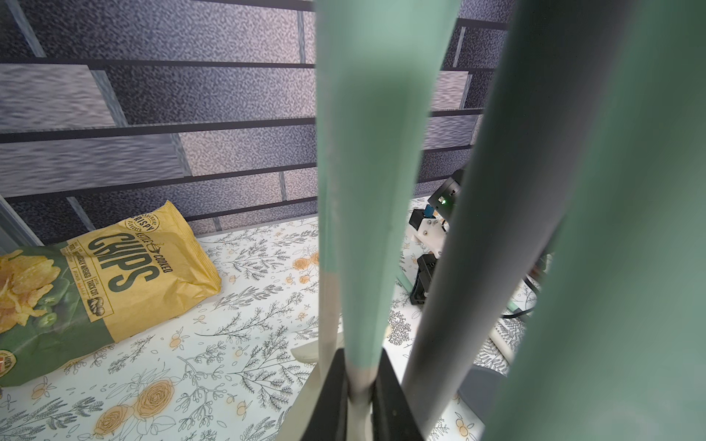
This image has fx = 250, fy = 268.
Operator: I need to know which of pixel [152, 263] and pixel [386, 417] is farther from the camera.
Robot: Pixel [152, 263].
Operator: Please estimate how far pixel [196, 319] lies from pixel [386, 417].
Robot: 411 mm.
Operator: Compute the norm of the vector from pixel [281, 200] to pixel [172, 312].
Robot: 293 mm.
